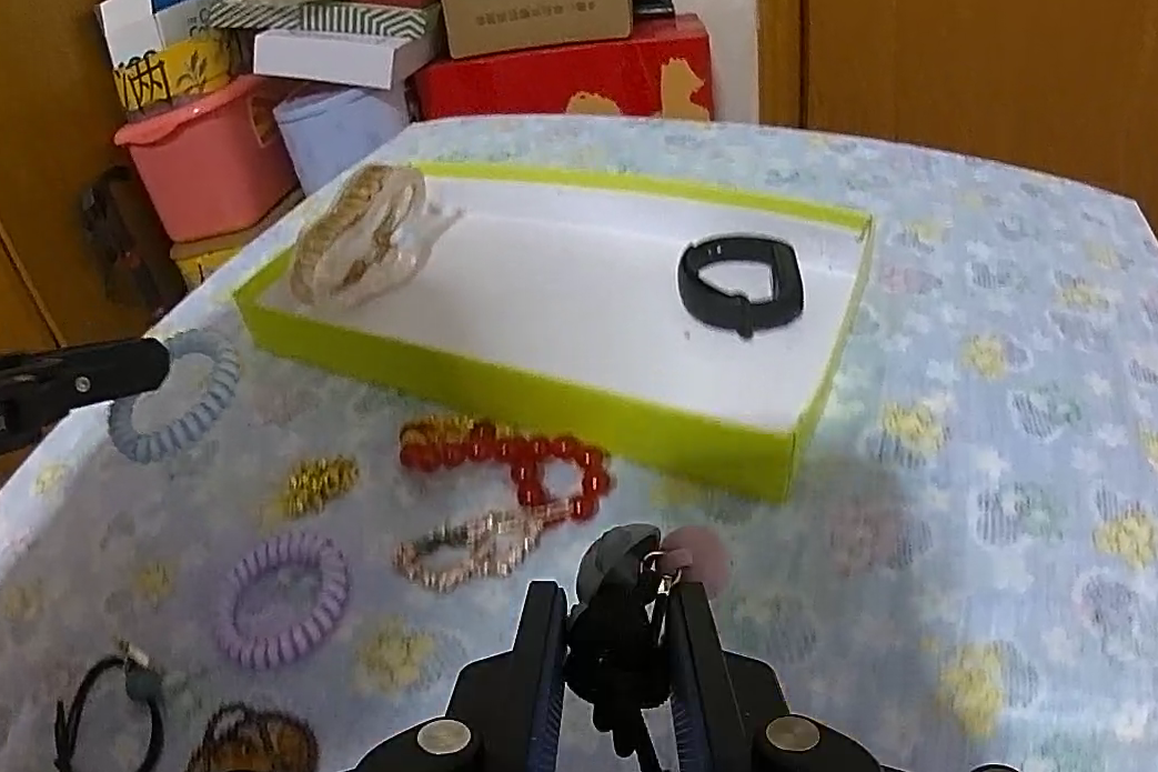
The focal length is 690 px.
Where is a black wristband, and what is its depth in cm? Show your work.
Pixel: (715, 307)
Edge pixels: (678, 293), (802, 280)
Apparent span = √((802 − 678)² + (293 − 280)²) = 125 px
True span ≈ 5.4 cm
Distance = focal length × true span / apparent span = 690 × 5.4 / 125 = 29.8 cm
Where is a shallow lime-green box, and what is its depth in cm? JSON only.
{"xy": [549, 227], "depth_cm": 37.2}
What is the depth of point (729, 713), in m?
0.079
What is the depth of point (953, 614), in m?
0.185
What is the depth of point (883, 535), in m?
0.209
